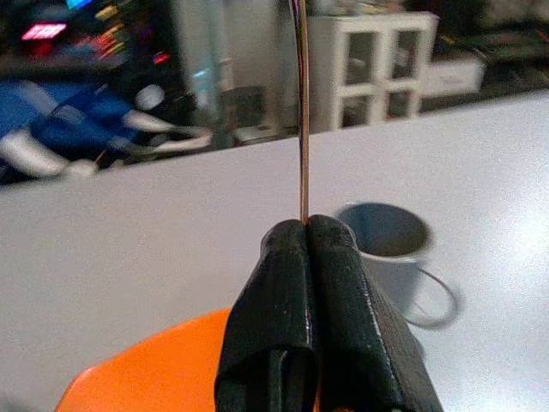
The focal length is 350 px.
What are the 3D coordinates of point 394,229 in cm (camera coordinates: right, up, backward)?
(10.0, -2.2, -29.7)

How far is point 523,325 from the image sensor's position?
0.958ft

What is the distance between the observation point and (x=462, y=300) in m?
0.315

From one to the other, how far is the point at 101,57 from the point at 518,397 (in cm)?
97.1

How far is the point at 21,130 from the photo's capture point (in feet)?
1.811

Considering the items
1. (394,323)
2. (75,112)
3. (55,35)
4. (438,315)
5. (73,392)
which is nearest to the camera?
(394,323)

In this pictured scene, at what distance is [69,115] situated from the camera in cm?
60.1

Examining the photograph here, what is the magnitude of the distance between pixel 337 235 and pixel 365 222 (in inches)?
9.01

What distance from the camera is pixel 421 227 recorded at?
0.934ft

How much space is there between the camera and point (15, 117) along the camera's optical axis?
55.0cm

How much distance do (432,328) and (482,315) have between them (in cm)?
5.0

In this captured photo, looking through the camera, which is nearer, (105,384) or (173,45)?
(105,384)

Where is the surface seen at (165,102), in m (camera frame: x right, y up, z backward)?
(-0.271, 0.244, -0.829)

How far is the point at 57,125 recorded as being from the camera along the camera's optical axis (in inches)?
23.07

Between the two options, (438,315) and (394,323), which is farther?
(438,315)

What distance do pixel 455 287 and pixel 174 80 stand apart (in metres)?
0.804

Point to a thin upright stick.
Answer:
(302,112)

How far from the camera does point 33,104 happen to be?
1.866ft
